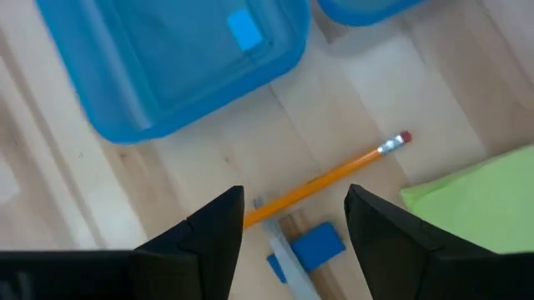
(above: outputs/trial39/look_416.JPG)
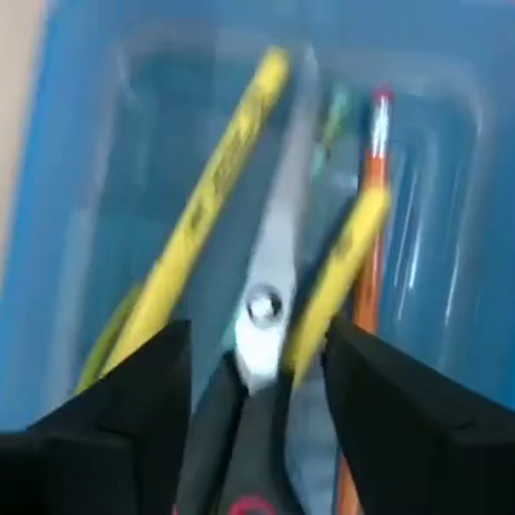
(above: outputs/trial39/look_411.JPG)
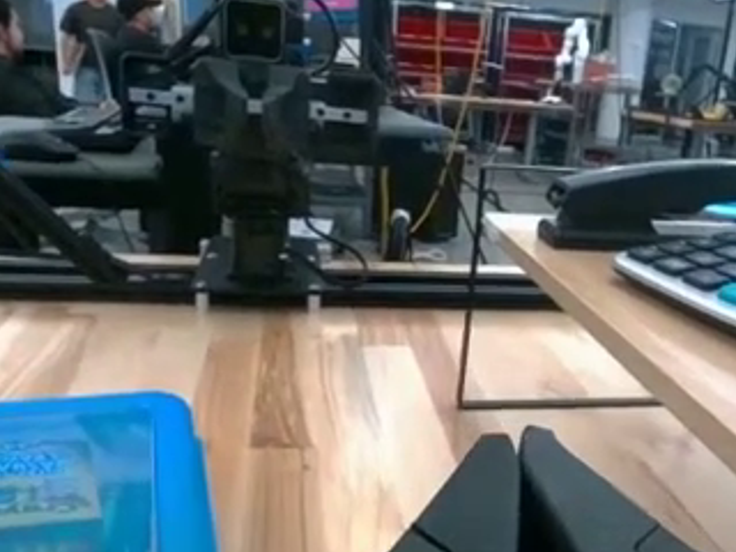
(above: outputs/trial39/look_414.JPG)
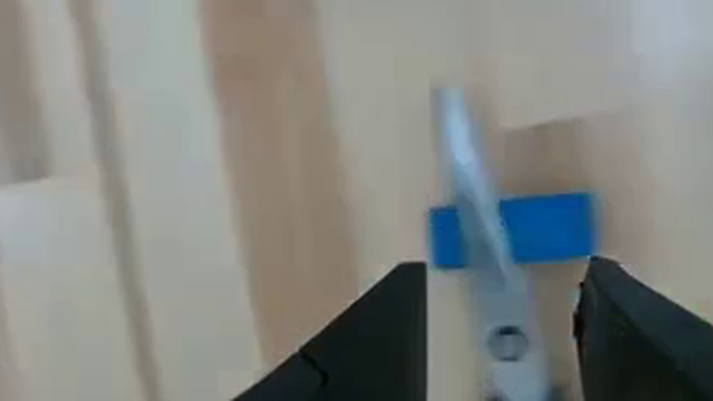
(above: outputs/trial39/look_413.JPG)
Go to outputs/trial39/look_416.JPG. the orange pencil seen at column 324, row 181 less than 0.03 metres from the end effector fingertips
no
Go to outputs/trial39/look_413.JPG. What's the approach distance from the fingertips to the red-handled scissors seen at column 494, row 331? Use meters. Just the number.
0.089
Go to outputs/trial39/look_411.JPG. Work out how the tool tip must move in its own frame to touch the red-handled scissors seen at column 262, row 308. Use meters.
right by 0.002, up by 0.001 and forward by 0.015
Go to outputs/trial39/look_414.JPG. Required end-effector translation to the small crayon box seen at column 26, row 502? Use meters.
left by 0.193, down by 0.127 and forward by 0.187
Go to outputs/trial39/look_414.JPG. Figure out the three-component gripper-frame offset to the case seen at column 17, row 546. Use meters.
left by 0.185, down by 0.132 and forward by 0.162
